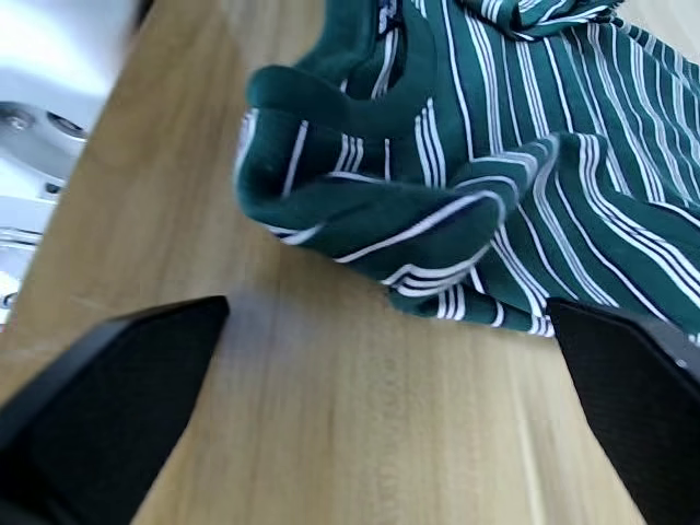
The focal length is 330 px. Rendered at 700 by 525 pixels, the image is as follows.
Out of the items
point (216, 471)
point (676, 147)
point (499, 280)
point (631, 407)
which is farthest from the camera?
point (676, 147)

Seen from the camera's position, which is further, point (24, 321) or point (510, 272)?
point (510, 272)

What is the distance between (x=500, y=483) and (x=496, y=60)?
0.212m

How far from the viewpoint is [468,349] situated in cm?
12.8

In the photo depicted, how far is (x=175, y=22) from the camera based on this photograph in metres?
0.140

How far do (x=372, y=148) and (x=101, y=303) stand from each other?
0.105 meters

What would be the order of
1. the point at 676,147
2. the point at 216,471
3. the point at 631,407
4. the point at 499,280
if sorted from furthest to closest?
the point at 676,147
the point at 499,280
the point at 216,471
the point at 631,407

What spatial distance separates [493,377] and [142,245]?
5.20 inches

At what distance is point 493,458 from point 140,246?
5.49 inches

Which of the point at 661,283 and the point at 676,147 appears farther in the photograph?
the point at 676,147

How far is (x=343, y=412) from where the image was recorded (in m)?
0.108

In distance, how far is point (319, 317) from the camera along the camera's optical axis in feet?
0.377

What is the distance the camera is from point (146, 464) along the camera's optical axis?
65 mm

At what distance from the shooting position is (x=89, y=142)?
0.113 m

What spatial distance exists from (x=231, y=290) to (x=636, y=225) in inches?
7.48

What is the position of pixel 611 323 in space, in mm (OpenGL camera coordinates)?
(54, -9, -70)

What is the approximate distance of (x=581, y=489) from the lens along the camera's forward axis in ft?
0.404

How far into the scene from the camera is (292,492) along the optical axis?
0.315 feet

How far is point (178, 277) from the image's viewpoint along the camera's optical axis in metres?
0.107

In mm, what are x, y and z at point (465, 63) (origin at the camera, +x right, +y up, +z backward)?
(57, 114, -175)

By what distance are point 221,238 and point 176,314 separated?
0.150ft

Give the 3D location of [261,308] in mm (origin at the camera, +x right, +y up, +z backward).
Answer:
(-31, -9, -110)

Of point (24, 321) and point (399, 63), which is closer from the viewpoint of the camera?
point (24, 321)
